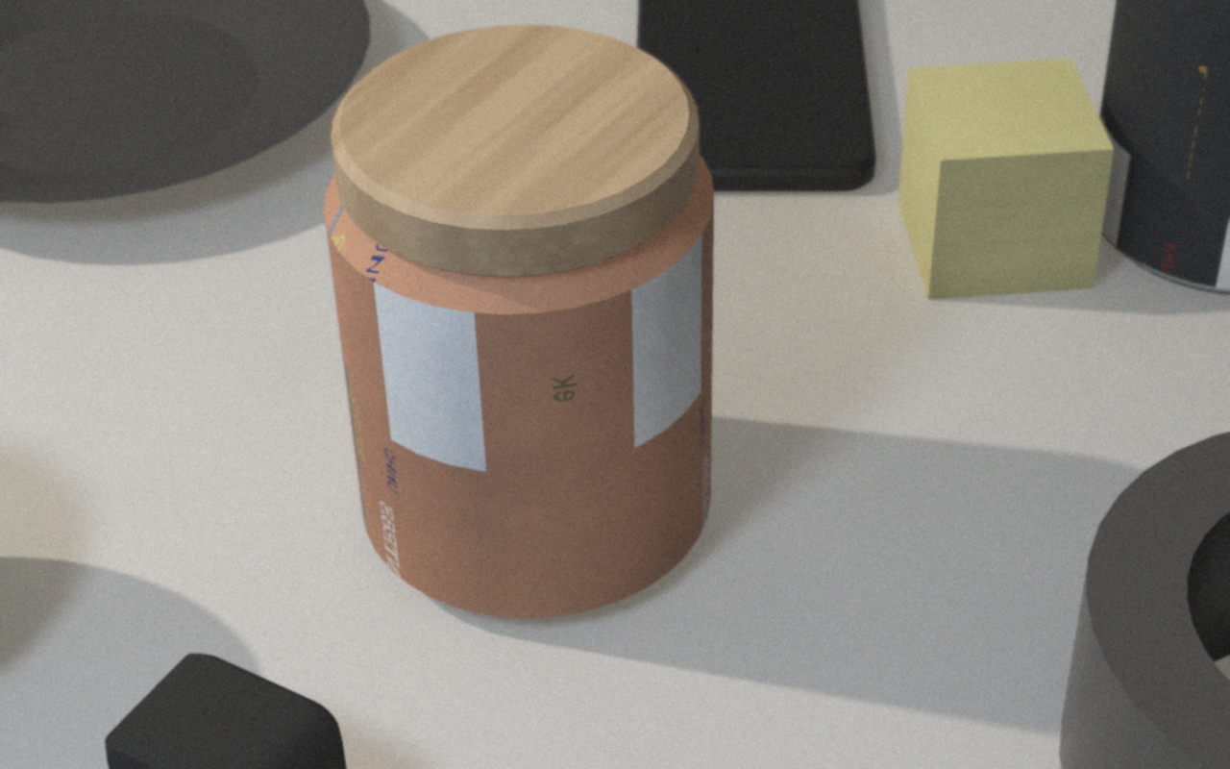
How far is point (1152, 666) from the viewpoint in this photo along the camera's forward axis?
41.6 cm

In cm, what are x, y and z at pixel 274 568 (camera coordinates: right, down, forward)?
(-7.9, 4.2, 50.9)

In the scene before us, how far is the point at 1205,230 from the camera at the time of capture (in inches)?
22.29

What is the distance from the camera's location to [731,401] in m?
0.552

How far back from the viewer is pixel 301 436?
1.788 feet

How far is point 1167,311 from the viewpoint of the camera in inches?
22.69

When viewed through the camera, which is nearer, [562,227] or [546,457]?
[562,227]

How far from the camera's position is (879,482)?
0.528m

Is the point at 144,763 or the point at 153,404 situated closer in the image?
the point at 144,763

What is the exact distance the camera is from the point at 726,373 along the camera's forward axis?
22.07 inches

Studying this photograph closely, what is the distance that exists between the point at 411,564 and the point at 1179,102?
22.4 centimetres

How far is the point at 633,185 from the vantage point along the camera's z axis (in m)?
0.431

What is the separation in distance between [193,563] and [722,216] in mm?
185

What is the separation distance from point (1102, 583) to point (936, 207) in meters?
0.156

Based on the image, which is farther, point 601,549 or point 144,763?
point 601,549

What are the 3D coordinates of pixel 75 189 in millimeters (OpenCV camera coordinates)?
(-147, -53, 602)

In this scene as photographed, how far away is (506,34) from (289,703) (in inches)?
5.96
